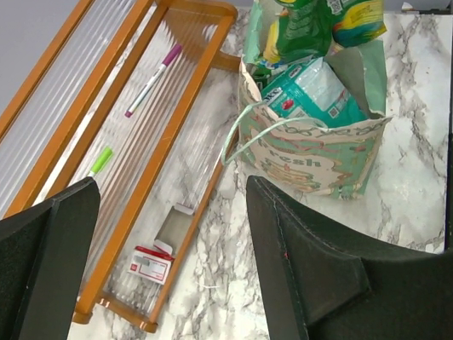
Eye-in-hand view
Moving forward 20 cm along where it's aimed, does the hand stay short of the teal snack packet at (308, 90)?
Yes.

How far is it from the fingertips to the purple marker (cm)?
40.9 cm.

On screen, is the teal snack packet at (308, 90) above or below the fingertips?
Above.

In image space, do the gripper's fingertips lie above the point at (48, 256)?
Yes.

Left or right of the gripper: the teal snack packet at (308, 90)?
Right.

